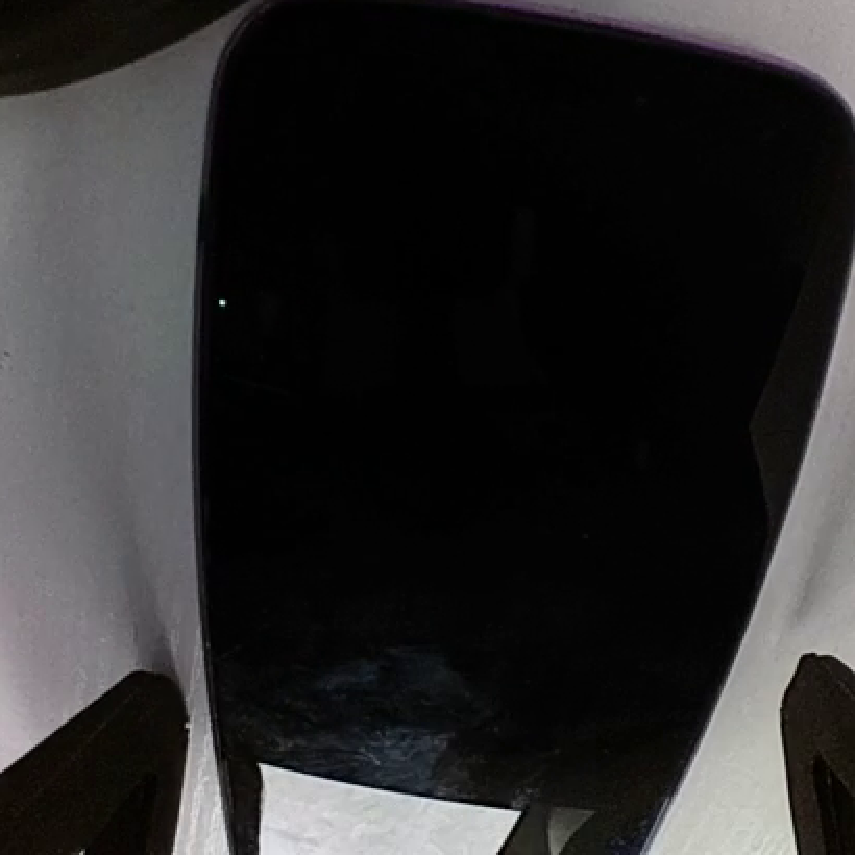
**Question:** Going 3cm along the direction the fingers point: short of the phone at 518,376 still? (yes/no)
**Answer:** No

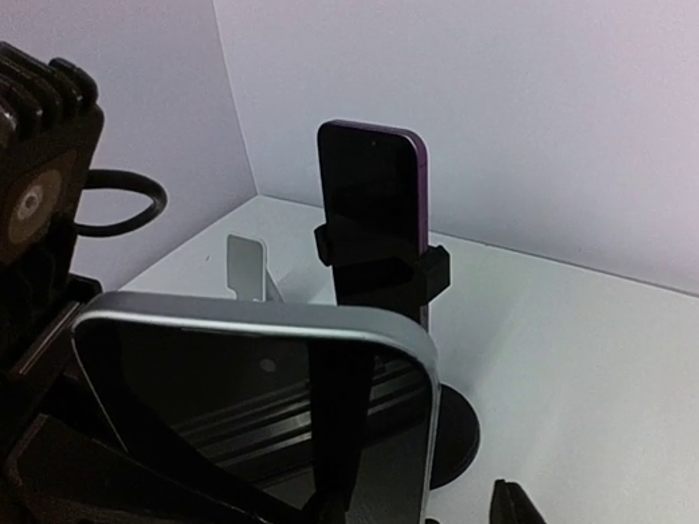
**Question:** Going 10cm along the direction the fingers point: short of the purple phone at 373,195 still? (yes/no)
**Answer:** Yes

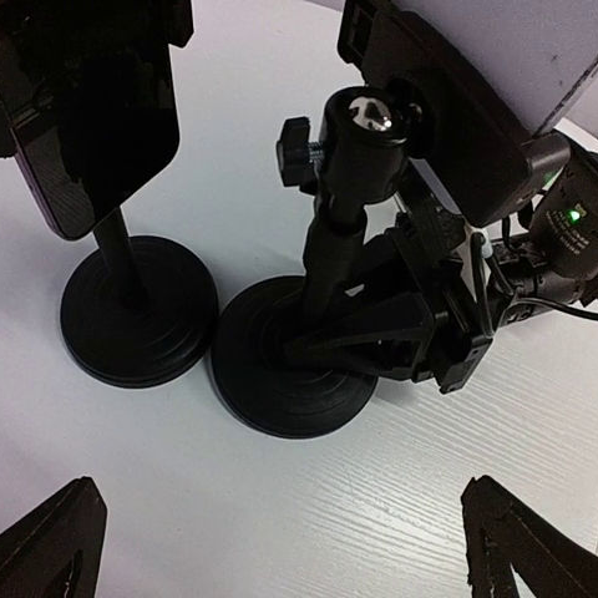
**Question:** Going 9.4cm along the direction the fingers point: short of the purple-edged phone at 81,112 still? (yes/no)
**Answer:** No

